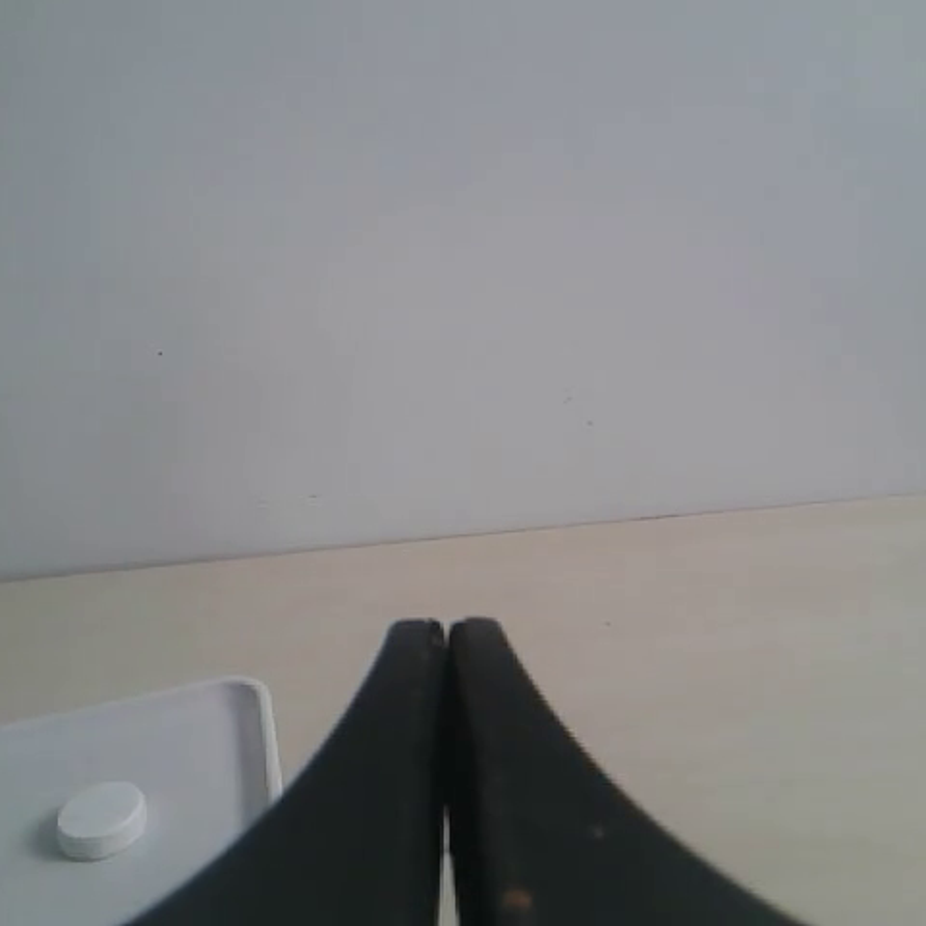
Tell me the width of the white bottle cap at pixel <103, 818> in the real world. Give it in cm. about 4.0 centimeters
